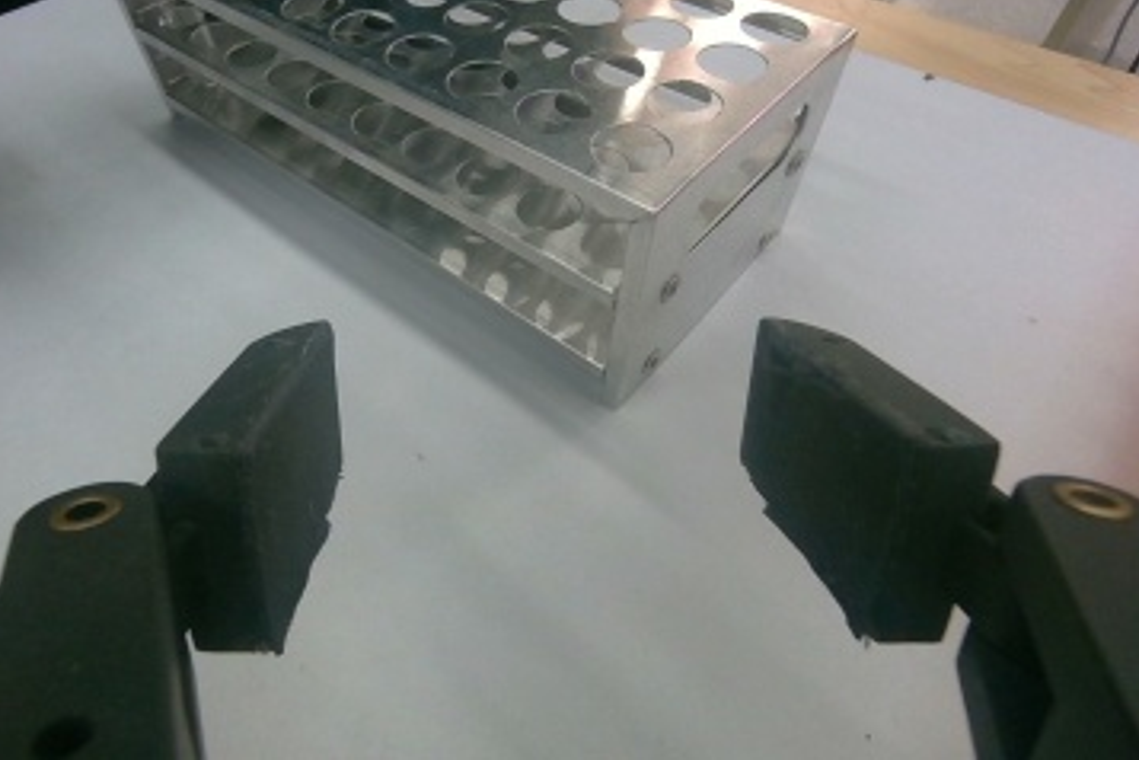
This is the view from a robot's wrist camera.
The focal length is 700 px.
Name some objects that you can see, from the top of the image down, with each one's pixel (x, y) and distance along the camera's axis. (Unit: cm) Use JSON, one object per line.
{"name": "black plastic part", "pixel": [872, 477], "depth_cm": 9.0}
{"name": "black plastic part", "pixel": [244, 486], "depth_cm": 8.2}

